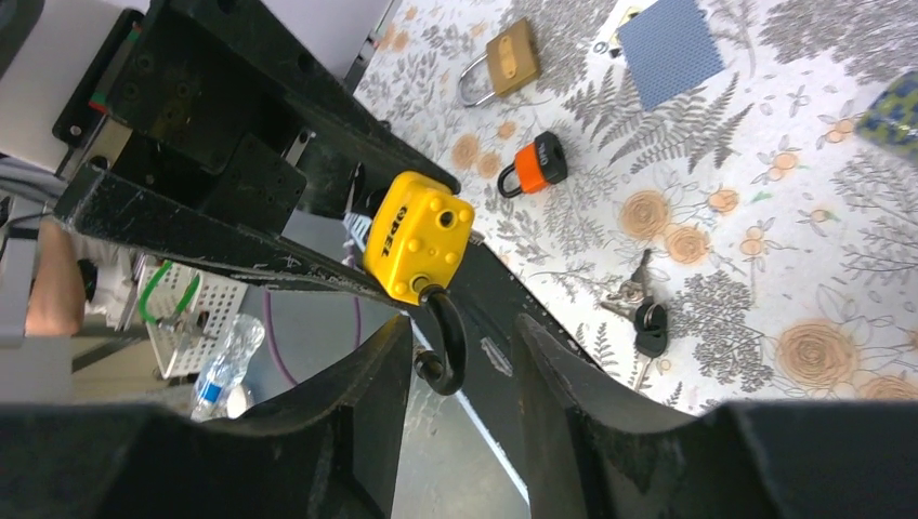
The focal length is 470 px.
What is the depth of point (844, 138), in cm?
29.2
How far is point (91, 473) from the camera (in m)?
0.031
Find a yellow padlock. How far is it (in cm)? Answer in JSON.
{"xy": [422, 221], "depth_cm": 17.3}
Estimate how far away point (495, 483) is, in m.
0.423
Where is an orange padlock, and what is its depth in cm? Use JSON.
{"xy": [540, 164], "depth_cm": 41.3}
